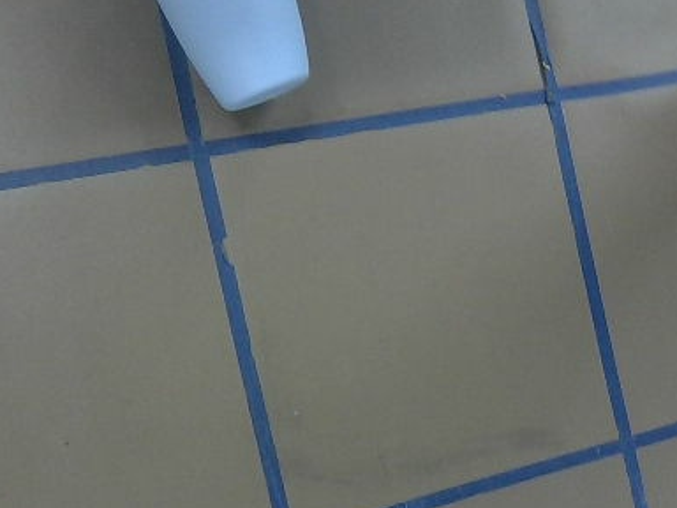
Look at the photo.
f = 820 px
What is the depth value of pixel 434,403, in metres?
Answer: It's roughly 0.514 m from the lens.
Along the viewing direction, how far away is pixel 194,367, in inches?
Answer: 18.9 in, roughly.
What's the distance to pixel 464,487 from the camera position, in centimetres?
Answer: About 51.3 cm from the camera.
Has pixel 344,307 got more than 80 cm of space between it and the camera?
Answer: Nope.
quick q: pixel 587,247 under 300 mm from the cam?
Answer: Nope.
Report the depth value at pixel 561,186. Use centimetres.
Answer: 55.0 cm, roughly.
